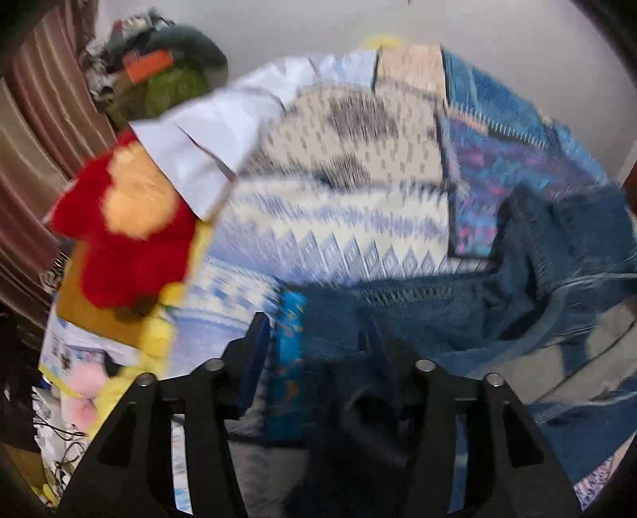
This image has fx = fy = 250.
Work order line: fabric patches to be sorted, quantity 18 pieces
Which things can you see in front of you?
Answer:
I can see denim clothing, patchwork fabric, a fluffy red and tan item, a white sheet-like piece, a pile of dark and green items, and a shiny curtain.
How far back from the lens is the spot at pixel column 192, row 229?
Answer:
26.0 cm
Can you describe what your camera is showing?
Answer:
My black gripper jaws are reaching over a cluttered spread of patterned patchwork and crumpled denim, with a fluffy red and tan item off to the left.
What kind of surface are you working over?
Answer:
I'm working over a surface covered with patchwork fabric, next to a pale wall.
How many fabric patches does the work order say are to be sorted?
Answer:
The work order says 18 pieces are to be sorted.
